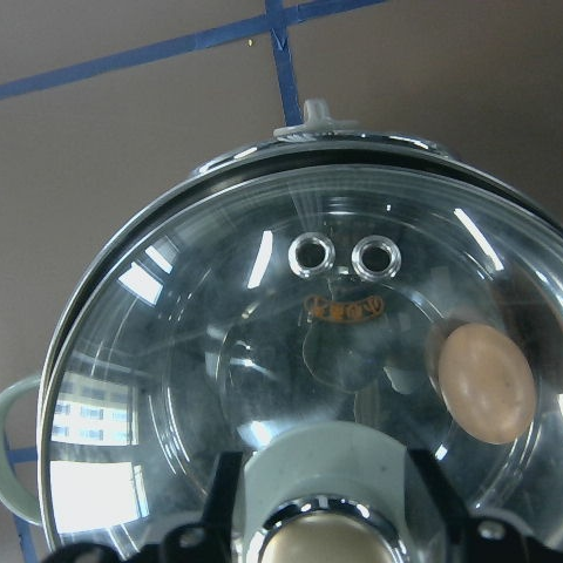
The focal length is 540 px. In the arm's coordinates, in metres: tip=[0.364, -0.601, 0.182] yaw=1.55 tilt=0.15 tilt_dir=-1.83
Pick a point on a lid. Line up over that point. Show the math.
Lid: pixel (502, 372)
Going straight down, the gripper lands at: (322, 481)
Error right in the image ≈ 0.075 m
Error up in the image ≈ 0.012 m
Image right, in the arm's axes = (cos(yaw), sin(yaw)) = (cos(1.55), sin(1.55)) = (0.021, 1.000)
Image up, in the arm's axes = (-sin(yaw), cos(yaw)) = (-1.000, 0.021)
Move = error right · image right + error up · image up = 0.075 · (0.021, 1.000) + 0.012 · (-1.000, 0.021) = (-0.010, 0.075) m
Goal = tip + move = (0.364, -0.601) + (-0.010, 0.075) = (0.354, -0.526) m
Distance to move = √((-0.010)² + 0.075²) = 0.076 m
Already lined up (within 0.02 m)? 0.076 ≥ 0.02, so no
